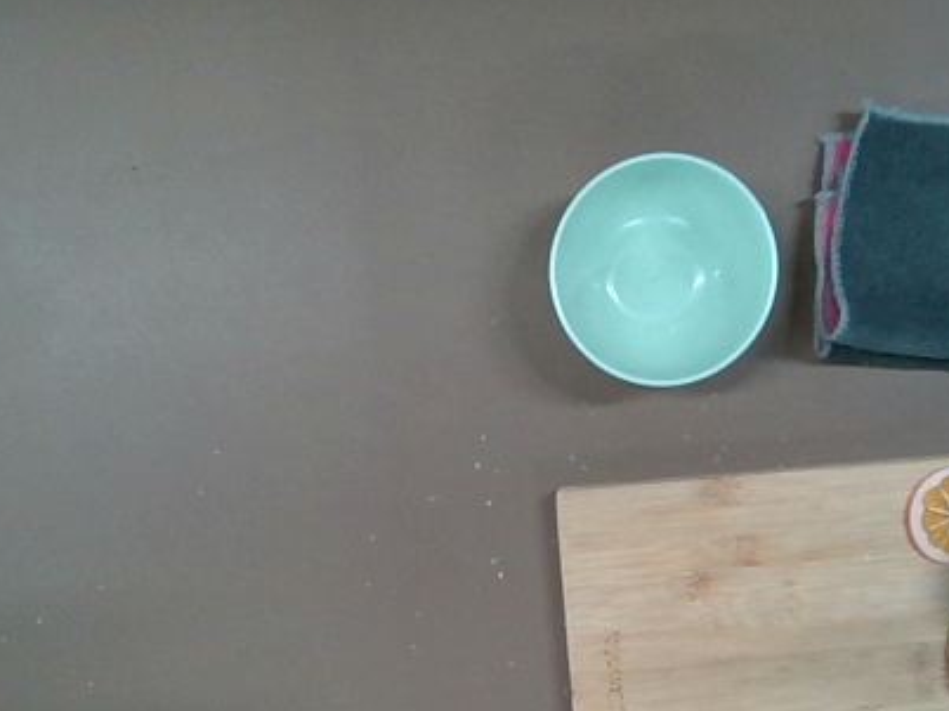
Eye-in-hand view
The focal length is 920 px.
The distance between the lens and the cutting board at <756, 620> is 54 centimetres.
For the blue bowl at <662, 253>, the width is 12 centimetres.
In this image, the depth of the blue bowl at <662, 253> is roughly 51 centimetres.
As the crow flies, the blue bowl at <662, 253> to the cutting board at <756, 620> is 22 centimetres.
